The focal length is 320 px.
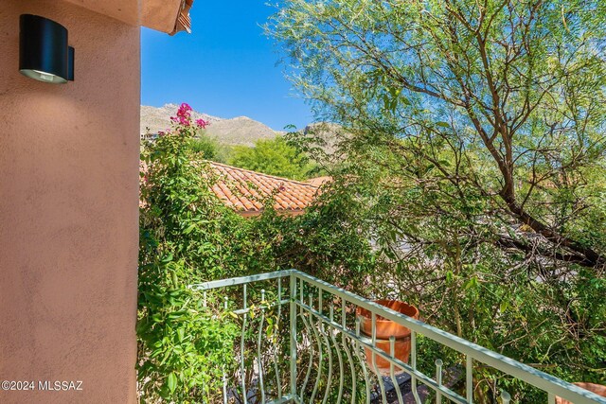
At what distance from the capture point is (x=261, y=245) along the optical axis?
3156mm

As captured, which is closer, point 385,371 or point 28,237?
point 28,237

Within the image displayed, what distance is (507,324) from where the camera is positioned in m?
3.47

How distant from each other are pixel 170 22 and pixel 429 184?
118 inches

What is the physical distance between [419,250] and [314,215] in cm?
126

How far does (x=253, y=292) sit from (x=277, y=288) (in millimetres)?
229

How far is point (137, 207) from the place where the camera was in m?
1.86

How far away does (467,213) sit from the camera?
342 centimetres

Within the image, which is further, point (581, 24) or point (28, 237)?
point (581, 24)

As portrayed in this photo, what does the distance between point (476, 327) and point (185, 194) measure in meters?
3.27

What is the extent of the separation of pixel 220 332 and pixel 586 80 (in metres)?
3.98

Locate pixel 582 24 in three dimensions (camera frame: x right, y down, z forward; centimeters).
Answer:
(258, -164, 298)

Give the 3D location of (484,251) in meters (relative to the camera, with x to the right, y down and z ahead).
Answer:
(1.95, 0.53, 3.46)

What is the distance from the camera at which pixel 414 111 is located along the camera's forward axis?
11.9ft

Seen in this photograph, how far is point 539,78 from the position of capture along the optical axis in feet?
10.9

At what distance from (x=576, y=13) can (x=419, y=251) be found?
2674 millimetres

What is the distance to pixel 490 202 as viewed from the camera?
3.77 m

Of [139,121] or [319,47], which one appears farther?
[319,47]

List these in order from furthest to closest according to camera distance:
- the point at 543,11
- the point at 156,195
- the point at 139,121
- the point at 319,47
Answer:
the point at 319,47, the point at 543,11, the point at 156,195, the point at 139,121

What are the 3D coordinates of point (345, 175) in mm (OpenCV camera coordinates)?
(459, -289, 3518)

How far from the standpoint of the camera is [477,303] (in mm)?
3195

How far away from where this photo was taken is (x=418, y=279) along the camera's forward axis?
3697 millimetres

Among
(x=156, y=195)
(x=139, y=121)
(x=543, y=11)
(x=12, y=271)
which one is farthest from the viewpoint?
(x=543, y=11)
